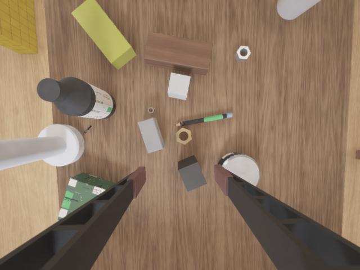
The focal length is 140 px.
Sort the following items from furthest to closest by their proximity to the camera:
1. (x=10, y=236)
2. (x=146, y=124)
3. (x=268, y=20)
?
(x=10, y=236), (x=268, y=20), (x=146, y=124)

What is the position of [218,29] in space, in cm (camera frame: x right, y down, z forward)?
(8.3, -23.1, 29.6)

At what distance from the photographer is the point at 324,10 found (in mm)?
296

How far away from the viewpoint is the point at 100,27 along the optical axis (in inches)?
10.32

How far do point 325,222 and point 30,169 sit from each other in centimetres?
177.2

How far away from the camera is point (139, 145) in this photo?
30.9cm

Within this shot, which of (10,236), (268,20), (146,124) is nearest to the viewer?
(146,124)

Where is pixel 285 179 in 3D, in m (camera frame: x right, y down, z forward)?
(0.247, 0.104, 0.318)

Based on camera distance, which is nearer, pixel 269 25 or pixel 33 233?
pixel 269 25

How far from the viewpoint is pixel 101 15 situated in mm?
261

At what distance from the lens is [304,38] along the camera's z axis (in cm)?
30.0

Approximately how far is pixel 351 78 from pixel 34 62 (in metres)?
2.547

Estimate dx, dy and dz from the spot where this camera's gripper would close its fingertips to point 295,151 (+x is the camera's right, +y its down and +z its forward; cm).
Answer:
(26.6, -0.5, 16.1)

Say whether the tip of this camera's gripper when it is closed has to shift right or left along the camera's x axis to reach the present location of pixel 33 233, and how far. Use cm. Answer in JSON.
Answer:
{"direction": "left", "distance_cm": 124.5}

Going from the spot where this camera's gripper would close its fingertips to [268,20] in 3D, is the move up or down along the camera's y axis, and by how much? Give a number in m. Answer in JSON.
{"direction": "up", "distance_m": 0.293}

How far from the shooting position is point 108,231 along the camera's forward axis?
0.252ft

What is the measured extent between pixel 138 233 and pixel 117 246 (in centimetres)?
6.1

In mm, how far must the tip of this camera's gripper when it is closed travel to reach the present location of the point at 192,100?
195

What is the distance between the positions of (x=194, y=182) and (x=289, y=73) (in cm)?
31.9

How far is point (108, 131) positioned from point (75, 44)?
200 mm

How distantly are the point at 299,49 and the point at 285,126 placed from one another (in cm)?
17.2

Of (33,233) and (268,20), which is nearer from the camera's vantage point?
(268,20)

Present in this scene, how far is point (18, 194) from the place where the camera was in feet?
3.708

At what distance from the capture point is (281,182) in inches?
12.53

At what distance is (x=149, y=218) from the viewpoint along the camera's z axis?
0.319 metres

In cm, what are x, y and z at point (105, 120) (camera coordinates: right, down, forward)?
(-16.7, -3.3, 30.4)

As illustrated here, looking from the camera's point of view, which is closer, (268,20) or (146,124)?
(146,124)
